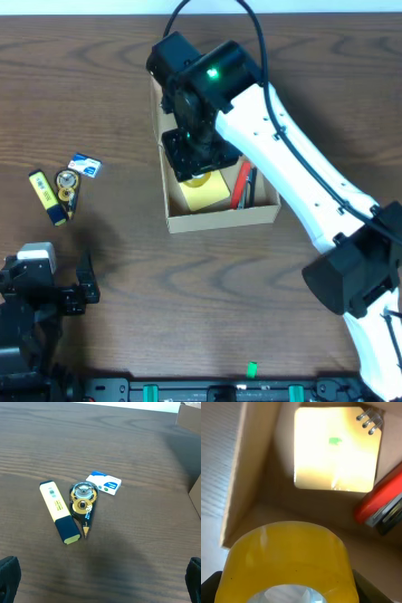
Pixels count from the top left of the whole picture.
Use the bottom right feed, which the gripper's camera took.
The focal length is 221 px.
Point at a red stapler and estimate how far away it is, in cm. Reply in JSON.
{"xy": [400, 484], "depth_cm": 20.4}
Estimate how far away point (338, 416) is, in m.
0.199
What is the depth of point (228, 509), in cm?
15.2
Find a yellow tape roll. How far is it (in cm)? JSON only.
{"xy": [286, 572], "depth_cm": 6.3}
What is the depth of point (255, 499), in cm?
24.6
